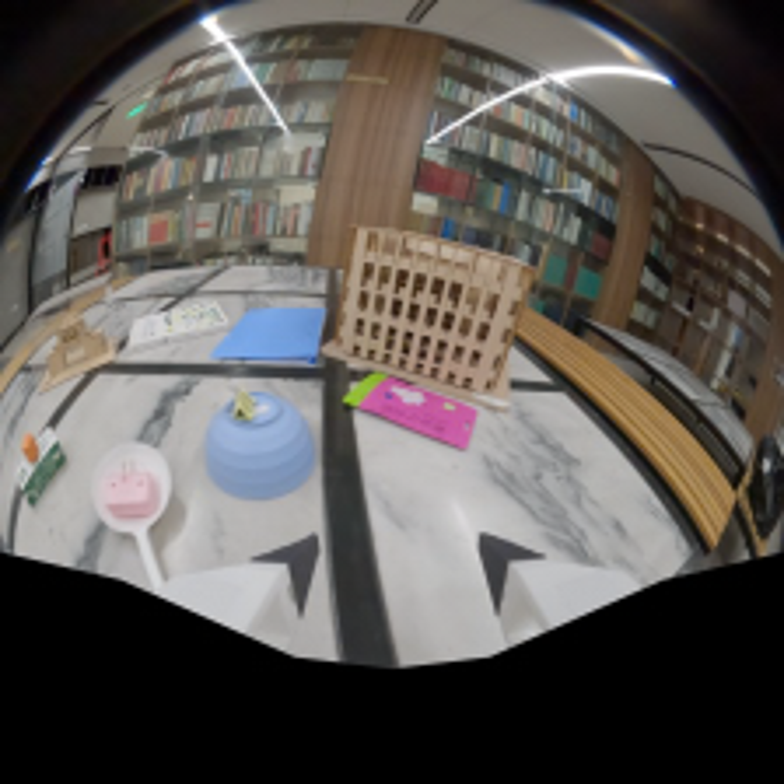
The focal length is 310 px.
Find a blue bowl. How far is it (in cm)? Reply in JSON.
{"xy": [260, 449], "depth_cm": 29.5}
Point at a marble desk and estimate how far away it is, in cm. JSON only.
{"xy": [544, 491], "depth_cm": 38.7}
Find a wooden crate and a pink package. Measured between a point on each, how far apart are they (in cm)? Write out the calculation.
Wooden crate: at (432, 309), depth ≈ 57.3 cm
Pink package: at (421, 411), depth ≈ 49.9 cm
Offset across the image ≈ 19.4 cm
Depth offset = 57.3 - 49.9 = 7.4 cm
Total distance = √(offset across the image² + depth offset²) = √(19.4² + 7.4²) = 20.8 cm
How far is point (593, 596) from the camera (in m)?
0.058
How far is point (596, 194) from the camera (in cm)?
209.9
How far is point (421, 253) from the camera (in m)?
0.510
